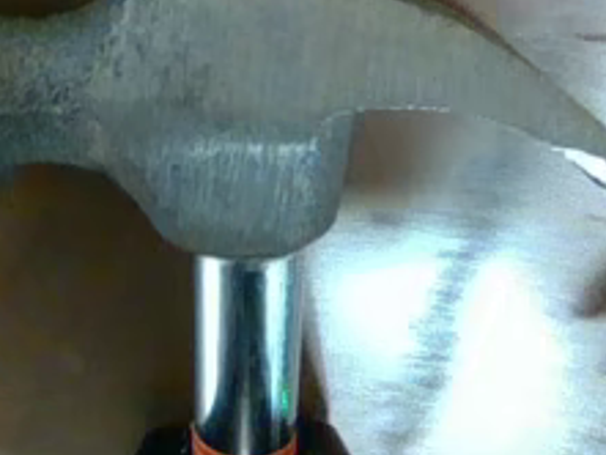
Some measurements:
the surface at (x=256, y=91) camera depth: 2.7 inches
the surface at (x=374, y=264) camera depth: 3.4 inches
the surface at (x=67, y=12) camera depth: 2.9 inches
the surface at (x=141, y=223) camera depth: 3.3 inches
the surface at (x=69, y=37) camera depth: 2.6 inches
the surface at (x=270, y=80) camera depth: 2.7 inches
